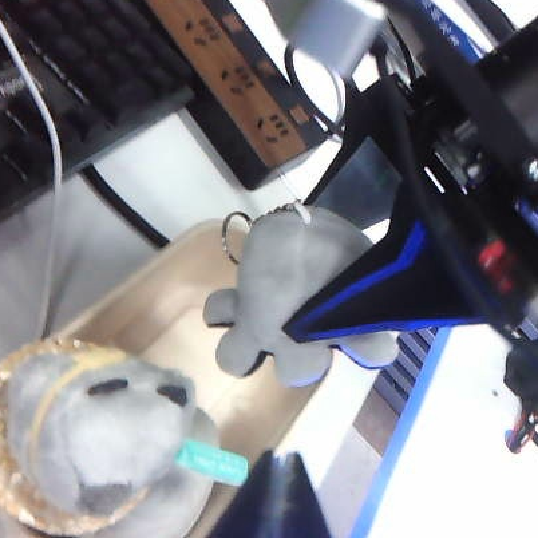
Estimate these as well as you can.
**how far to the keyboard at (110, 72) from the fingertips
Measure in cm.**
About 31.6 centimeters.

